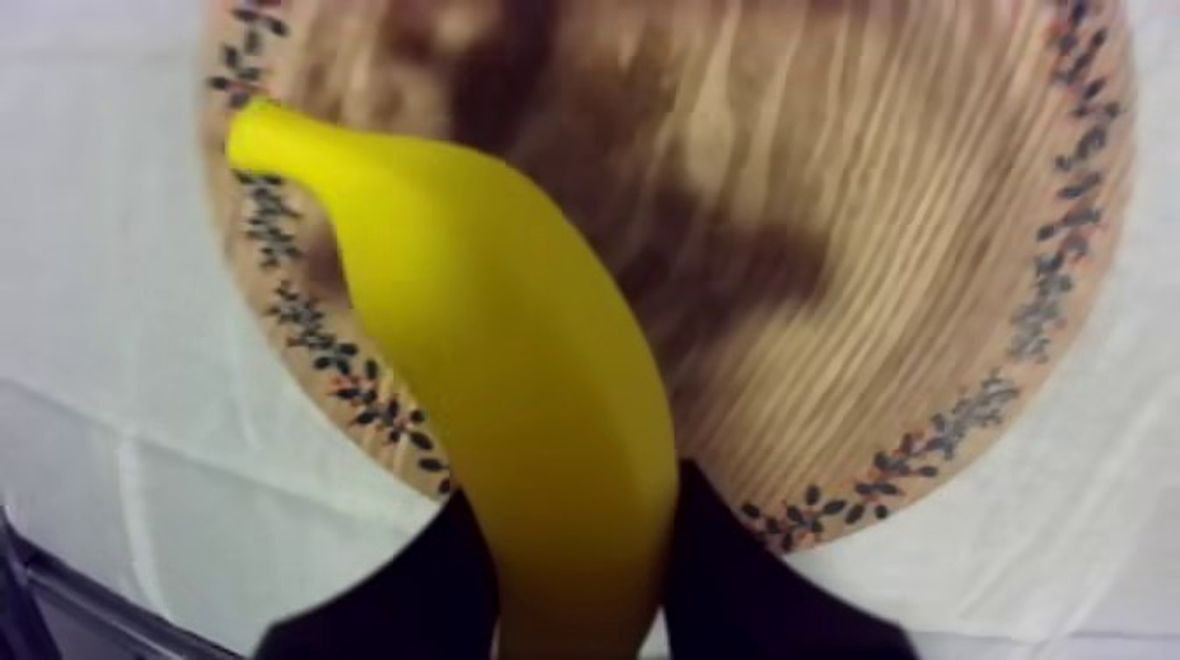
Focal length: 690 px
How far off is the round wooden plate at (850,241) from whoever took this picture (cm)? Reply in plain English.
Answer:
The round wooden plate at (850,241) lies at roughly 19.8 centimetres from the camera.
